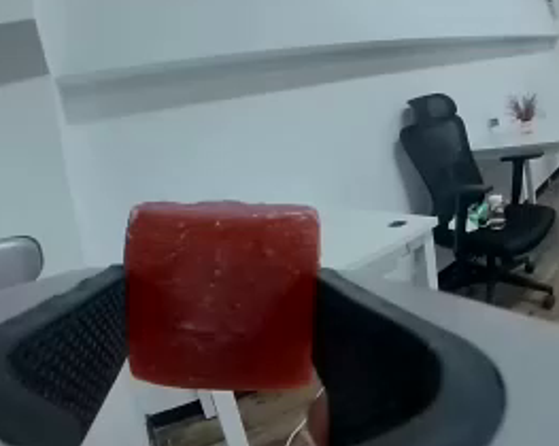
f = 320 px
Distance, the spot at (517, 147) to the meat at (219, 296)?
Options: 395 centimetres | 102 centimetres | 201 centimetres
201 centimetres
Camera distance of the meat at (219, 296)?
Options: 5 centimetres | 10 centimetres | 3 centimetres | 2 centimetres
10 centimetres
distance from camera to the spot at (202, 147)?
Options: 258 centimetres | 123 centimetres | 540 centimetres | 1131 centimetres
123 centimetres
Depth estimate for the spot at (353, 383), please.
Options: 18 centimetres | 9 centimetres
9 centimetres
